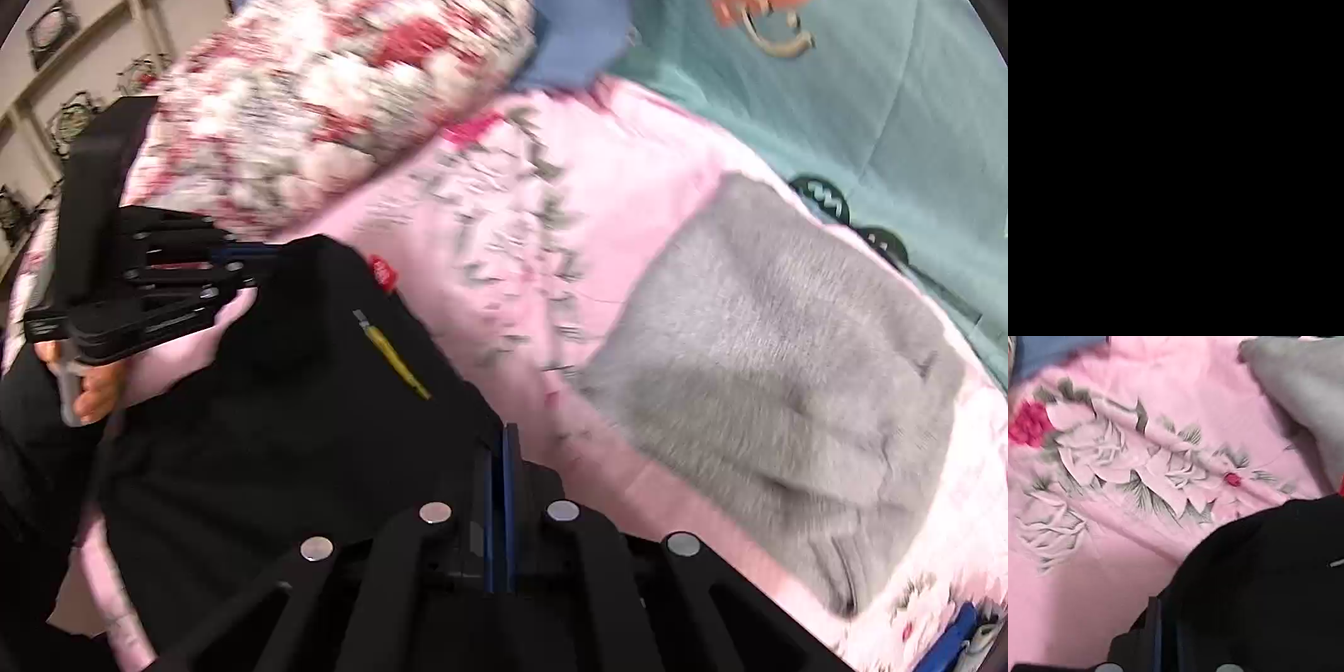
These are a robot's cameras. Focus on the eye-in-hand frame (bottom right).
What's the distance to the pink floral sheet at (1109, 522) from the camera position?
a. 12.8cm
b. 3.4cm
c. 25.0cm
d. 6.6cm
c. 25.0cm

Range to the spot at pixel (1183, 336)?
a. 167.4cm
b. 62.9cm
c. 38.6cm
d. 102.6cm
c. 38.6cm

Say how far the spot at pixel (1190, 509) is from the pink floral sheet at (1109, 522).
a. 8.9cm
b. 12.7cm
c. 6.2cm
c. 6.2cm

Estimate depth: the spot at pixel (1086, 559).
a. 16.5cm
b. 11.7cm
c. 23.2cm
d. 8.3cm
c. 23.2cm

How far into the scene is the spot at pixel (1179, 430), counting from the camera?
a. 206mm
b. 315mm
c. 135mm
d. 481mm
b. 315mm

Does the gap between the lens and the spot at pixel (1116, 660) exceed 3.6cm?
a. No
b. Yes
b. Yes

